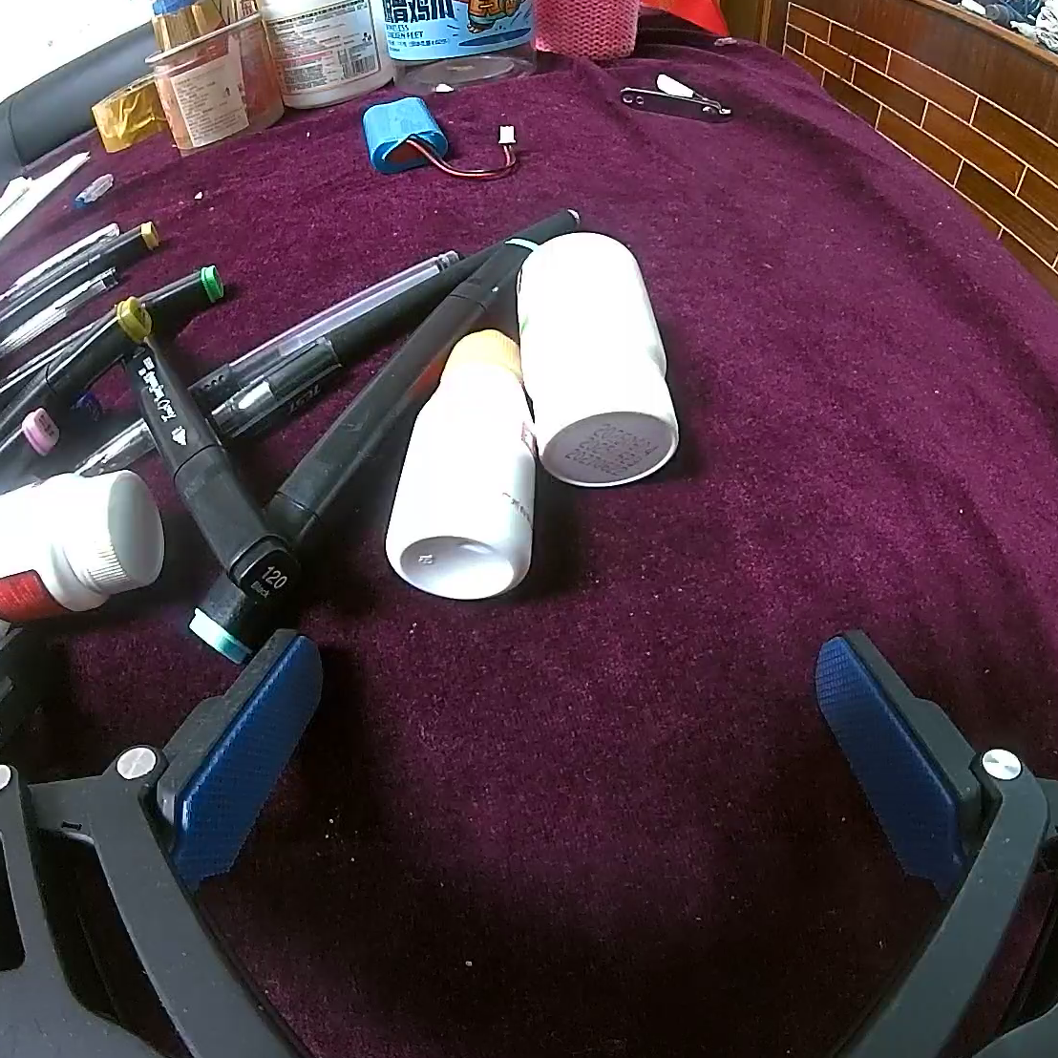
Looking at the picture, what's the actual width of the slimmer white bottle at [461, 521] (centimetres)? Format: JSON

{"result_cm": 2.6}

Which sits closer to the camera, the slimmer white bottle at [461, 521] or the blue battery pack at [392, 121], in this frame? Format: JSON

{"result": "slimmer white bottle"}

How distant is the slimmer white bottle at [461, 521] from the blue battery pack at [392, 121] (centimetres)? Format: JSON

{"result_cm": 23.9}

